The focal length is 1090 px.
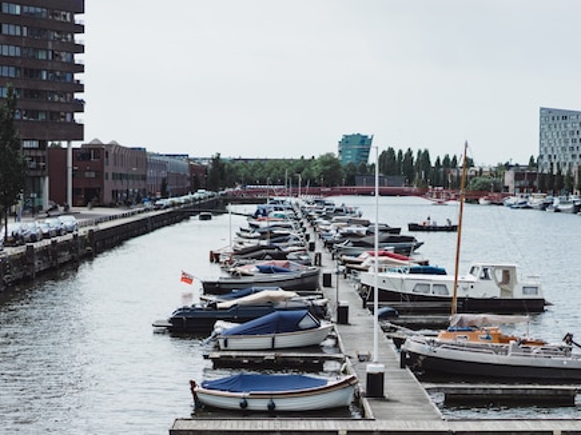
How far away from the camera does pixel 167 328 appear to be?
67664mm

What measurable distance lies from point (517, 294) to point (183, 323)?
24485 millimetres

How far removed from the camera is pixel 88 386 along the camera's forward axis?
52228 mm

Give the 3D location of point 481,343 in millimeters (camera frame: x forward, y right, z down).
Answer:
(52344, 9209, 6091)

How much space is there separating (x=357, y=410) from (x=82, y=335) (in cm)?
2777

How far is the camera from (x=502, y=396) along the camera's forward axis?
47.0m

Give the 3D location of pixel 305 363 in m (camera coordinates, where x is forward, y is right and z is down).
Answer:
(56.37, 0.76, 7.55)

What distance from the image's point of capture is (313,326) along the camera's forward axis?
58.1 meters

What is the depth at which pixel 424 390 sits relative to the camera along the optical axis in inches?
1782

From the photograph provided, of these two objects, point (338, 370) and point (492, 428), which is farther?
point (338, 370)

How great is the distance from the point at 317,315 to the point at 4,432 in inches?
1062

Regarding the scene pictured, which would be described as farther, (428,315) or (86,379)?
(428,315)

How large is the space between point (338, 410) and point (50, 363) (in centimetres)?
2010

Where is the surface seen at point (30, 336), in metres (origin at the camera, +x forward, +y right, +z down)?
(66.40, -15.63, 7.19)

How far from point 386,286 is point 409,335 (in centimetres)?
1830

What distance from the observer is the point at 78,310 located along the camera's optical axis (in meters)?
78.9

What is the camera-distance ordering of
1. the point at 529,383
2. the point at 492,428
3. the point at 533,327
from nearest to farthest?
1. the point at 492,428
2. the point at 529,383
3. the point at 533,327

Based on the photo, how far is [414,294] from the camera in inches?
3040

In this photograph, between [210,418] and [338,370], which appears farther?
[338,370]

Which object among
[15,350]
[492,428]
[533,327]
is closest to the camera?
[492,428]

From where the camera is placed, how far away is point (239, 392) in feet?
143

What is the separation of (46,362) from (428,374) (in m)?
20.2

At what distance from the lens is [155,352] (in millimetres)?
60929
